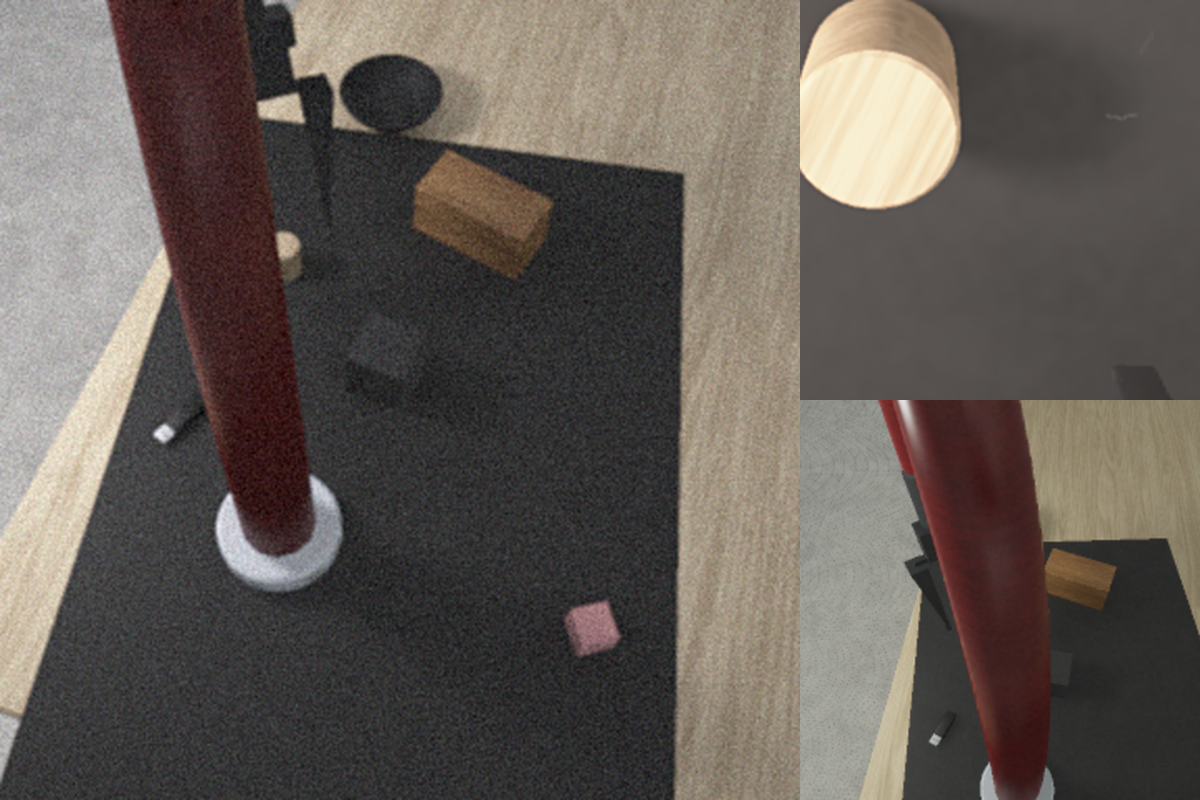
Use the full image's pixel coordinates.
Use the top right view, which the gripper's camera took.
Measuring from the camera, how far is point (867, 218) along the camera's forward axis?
0.203 meters

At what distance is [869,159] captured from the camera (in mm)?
160

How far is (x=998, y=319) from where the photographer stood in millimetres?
217

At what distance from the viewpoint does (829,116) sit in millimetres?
156

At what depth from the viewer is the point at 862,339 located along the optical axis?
0.713 feet

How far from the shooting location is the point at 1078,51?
189 millimetres

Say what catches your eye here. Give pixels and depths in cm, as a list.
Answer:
- cylinder (876,105): 15.6 cm
